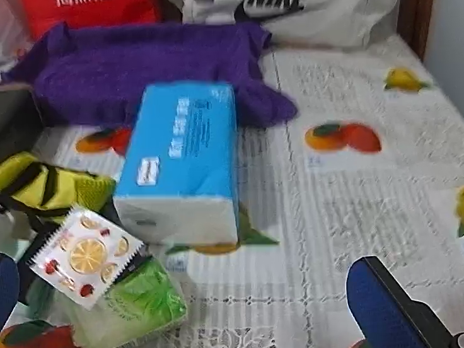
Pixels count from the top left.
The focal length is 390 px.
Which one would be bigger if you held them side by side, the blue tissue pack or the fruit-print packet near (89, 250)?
the blue tissue pack
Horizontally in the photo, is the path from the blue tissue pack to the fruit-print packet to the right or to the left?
left
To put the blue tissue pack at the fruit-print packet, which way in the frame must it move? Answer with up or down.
down
